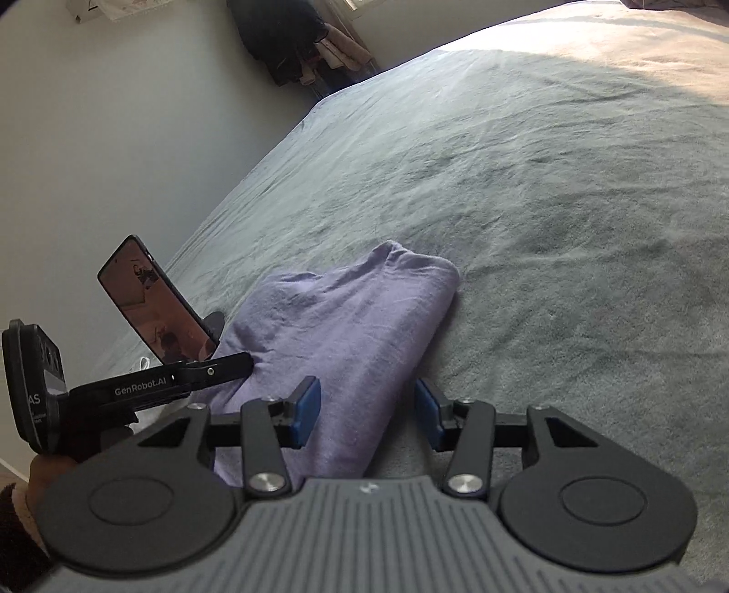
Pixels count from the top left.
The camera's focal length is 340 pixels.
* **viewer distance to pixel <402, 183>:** 333 mm.
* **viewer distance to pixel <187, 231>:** 1576 mm.
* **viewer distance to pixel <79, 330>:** 1082 mm.
